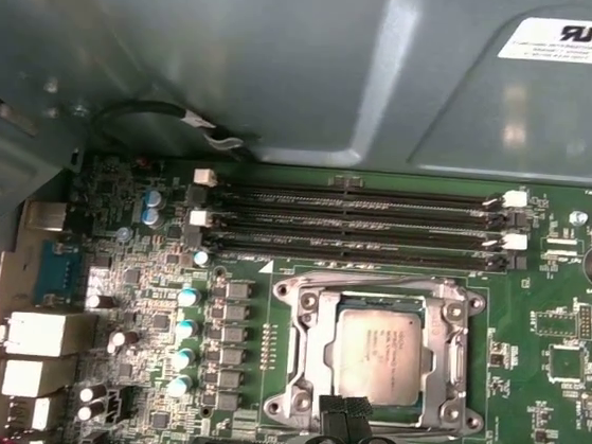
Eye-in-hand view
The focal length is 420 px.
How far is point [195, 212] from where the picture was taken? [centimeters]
19.6 cm
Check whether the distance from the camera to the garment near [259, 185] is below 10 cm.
not visible
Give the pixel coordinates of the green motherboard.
[568, 370]
